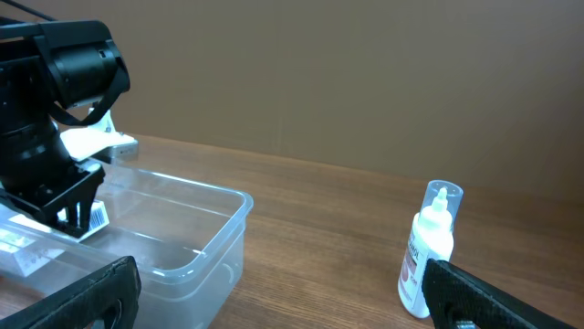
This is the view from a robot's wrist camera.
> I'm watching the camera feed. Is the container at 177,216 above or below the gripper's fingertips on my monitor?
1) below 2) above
2
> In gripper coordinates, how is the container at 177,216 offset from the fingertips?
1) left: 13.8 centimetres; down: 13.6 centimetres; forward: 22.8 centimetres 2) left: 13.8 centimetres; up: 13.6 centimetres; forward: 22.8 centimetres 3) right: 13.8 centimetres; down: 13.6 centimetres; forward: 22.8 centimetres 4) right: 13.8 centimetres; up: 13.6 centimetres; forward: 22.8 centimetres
1
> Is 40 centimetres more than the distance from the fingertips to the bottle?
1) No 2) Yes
2
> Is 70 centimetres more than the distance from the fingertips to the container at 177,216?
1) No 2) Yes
2
